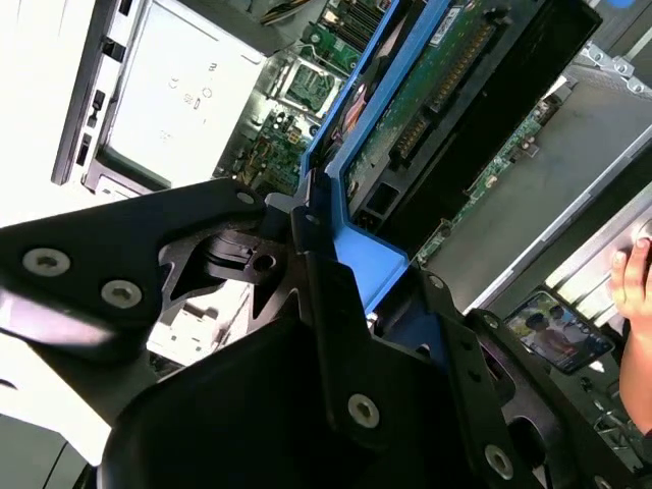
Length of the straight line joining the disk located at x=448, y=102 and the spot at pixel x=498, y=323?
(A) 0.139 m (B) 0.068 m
B
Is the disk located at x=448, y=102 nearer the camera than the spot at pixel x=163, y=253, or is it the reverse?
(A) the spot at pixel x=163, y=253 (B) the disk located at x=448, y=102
A
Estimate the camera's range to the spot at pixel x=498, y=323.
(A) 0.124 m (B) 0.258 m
A
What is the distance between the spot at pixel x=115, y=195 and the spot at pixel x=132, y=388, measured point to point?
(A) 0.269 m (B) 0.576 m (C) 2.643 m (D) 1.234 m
A
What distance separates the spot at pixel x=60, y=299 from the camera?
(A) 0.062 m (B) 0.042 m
A
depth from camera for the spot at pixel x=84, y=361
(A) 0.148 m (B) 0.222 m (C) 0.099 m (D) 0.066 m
D
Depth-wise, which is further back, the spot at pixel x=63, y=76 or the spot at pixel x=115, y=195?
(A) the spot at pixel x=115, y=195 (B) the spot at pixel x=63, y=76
A
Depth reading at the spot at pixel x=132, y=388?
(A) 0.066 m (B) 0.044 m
A
